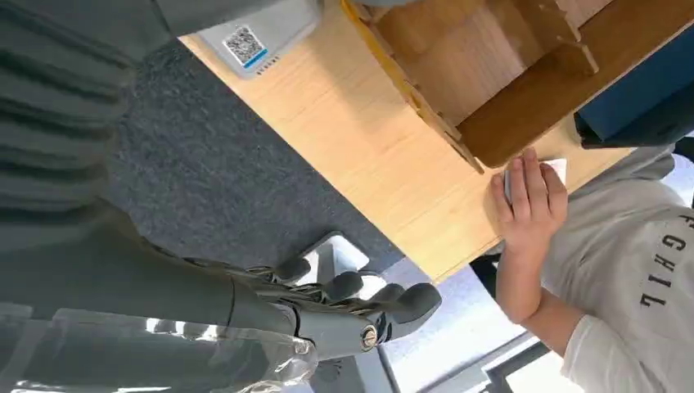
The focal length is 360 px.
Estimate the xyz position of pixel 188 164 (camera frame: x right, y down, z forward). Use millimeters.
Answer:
(-491, -105, 1091)

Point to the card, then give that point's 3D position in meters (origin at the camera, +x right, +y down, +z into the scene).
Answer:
(559,168), at (0.306, -0.044, 0.508)

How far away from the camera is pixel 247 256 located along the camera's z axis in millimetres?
1402

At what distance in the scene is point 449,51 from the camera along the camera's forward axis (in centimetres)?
27.7

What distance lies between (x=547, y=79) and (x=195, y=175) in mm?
1060

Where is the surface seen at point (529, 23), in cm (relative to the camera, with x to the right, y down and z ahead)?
(14.0, -13.6, 27.1)

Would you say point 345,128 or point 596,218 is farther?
point 596,218

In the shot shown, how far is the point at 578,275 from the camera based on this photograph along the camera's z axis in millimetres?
730

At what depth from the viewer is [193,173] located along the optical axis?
3.648 feet

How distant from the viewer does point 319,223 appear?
4.570 feet

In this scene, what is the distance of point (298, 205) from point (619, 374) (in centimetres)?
99.4

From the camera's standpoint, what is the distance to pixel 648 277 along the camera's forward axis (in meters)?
0.636

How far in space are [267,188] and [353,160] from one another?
0.871 meters

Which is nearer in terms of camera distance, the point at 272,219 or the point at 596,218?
the point at 596,218

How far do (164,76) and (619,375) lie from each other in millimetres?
1170

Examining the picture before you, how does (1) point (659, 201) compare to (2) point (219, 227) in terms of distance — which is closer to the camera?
(1) point (659, 201)

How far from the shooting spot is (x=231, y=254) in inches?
53.83

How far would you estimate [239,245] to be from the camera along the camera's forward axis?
1347 millimetres
